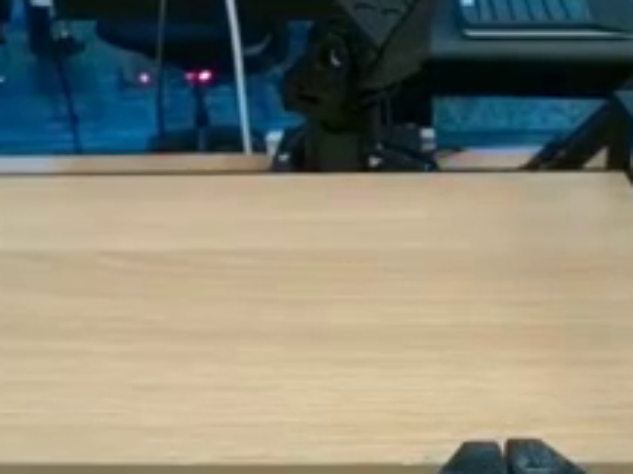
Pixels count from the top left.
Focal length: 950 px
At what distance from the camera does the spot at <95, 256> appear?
~327 millimeters

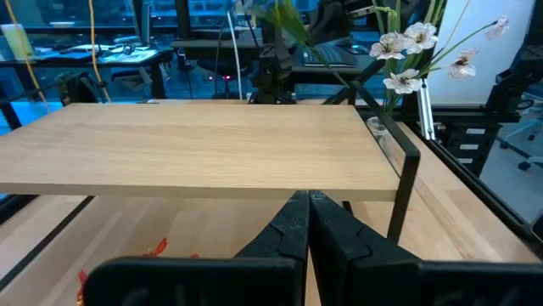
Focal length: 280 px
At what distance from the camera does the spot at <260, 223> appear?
~395 millimeters

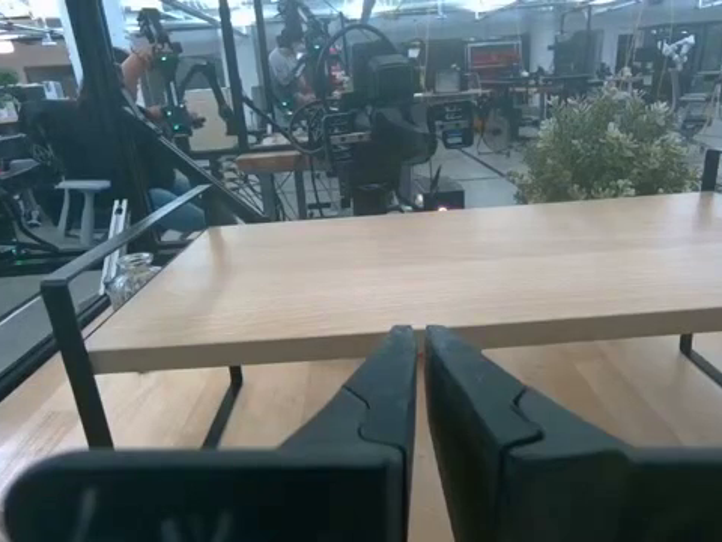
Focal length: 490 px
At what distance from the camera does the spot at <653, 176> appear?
~438 millimeters

